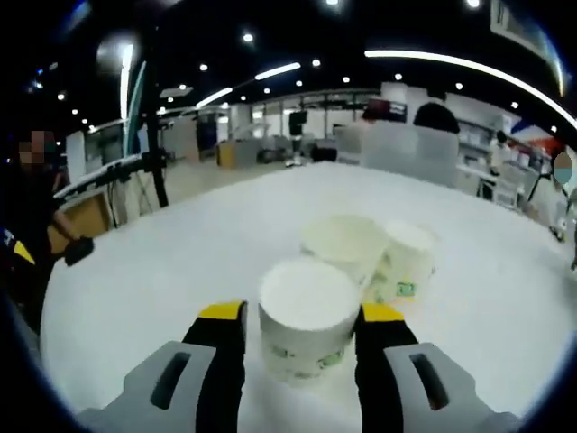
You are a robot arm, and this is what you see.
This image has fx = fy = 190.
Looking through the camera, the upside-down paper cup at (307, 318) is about 7.4 cm away.
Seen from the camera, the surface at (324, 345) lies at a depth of 7.6 cm.
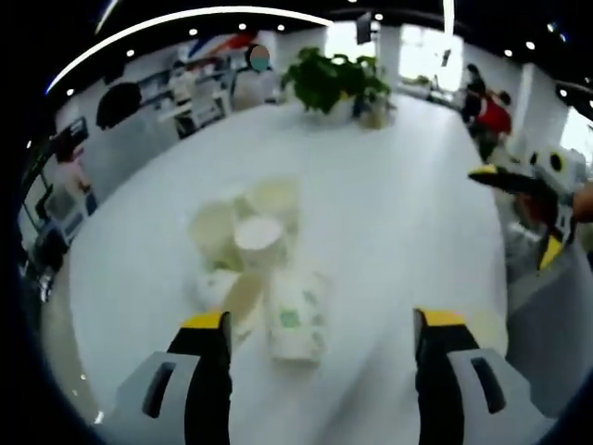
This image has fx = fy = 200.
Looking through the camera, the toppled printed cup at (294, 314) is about 16.1 cm away.
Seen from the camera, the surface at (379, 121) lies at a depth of 61.7 cm.
